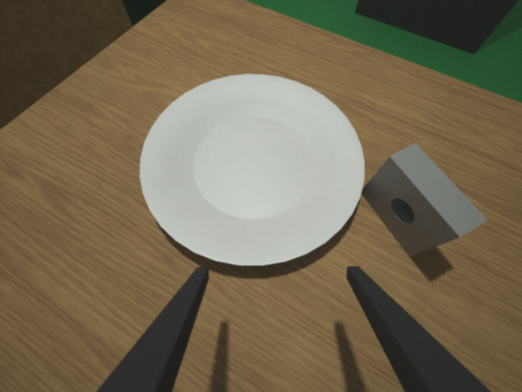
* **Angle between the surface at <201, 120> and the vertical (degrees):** 69
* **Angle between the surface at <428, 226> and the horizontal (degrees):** 90
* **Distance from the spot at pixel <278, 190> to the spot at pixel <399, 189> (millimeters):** 111
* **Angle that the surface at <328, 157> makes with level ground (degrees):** 21
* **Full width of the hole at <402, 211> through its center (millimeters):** 25
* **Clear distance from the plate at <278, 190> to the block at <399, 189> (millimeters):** 4
